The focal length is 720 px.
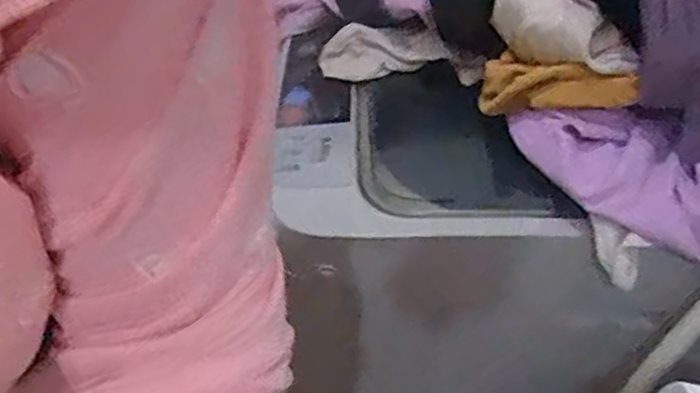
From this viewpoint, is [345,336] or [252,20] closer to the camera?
[252,20]

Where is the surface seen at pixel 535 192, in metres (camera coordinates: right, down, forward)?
(0.146, -0.003, 0.562)

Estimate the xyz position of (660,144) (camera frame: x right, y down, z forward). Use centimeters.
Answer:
(23.4, -3.9, 53.4)

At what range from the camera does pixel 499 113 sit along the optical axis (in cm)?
58.8

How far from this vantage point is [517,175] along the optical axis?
1.888 ft

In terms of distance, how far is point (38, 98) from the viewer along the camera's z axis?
209 mm

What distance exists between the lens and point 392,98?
0.663 metres

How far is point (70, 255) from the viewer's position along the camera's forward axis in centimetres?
25.8

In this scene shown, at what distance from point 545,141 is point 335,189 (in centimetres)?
16.9

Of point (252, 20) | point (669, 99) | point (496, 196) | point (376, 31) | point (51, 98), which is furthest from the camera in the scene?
point (376, 31)

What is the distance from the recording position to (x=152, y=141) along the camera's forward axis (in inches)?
8.97

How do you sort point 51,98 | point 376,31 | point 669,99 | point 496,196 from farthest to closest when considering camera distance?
point 376,31 > point 496,196 > point 669,99 > point 51,98

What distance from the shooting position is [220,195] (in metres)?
0.261

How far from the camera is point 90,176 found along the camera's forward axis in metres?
0.225

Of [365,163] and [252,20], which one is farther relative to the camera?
[365,163]

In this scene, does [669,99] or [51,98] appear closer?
[51,98]

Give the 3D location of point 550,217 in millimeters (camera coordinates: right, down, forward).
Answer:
(156, 17, 551)

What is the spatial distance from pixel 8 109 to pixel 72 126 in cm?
1.8

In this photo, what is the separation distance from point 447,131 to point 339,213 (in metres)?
0.132

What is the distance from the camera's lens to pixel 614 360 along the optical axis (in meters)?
0.630

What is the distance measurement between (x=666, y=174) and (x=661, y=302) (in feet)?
0.361

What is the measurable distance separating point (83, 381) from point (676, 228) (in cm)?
39.8

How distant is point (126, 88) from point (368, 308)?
410mm
